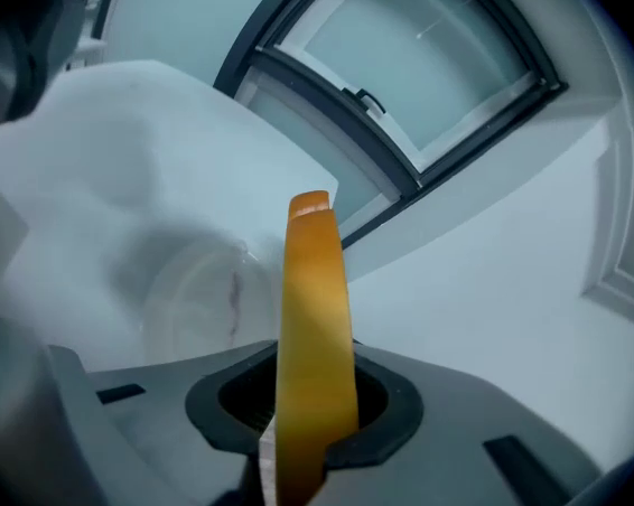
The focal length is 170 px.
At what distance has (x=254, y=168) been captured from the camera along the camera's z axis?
0.895ft

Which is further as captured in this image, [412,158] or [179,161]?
[412,158]

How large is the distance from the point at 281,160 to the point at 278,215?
17.1cm

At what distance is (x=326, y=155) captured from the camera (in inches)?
26.91

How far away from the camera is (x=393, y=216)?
69.3 centimetres

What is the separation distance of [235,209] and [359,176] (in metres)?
0.653

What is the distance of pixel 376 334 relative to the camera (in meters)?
0.940

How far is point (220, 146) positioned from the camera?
24.8cm

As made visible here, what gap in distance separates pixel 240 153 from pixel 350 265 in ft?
1.919

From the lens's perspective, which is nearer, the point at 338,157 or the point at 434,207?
the point at 434,207

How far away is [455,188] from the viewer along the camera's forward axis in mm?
481

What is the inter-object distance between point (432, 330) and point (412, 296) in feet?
1.287

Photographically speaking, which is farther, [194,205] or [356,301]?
[356,301]

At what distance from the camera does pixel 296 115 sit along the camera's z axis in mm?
593

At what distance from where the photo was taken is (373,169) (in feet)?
2.208

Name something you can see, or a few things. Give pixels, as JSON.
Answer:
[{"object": "small white plate", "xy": [187, 296]}]

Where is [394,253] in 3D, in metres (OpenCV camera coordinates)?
(0.264, 0.001, 0.550)

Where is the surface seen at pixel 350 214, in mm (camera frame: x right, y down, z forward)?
(170, -198, 854)
